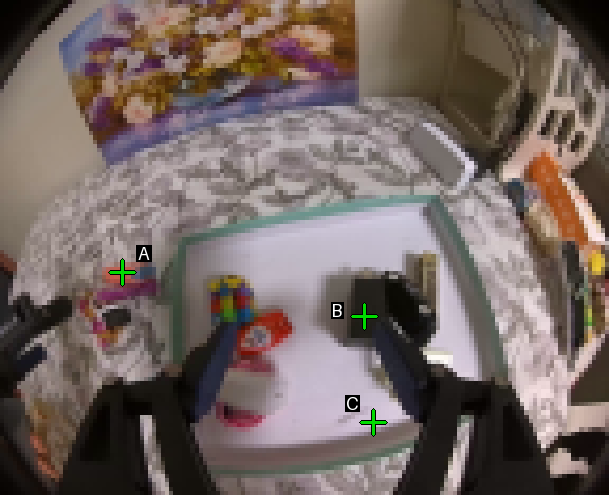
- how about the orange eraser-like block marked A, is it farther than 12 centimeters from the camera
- Yes
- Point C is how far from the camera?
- Around 15.9 centimeters.
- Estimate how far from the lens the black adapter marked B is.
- It's about 16.2 centimeters away.
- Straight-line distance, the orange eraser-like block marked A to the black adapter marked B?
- Roughly 25.4 centimeters.
